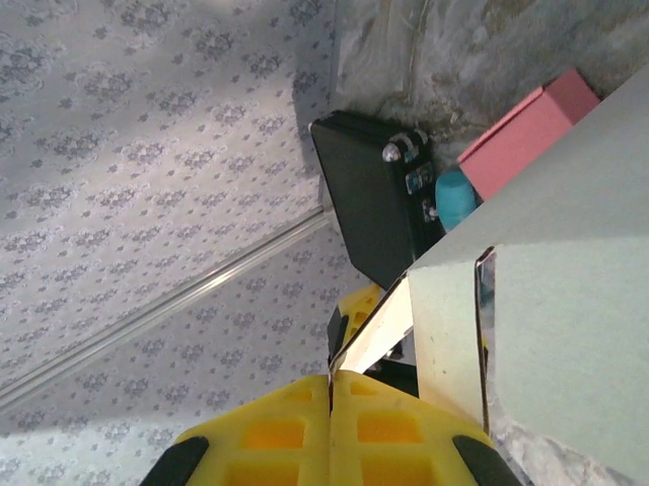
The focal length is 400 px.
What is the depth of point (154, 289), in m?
0.836
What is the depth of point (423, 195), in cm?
50.0
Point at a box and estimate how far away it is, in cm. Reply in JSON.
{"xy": [546, 115], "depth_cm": 30.8}
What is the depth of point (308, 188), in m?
0.891
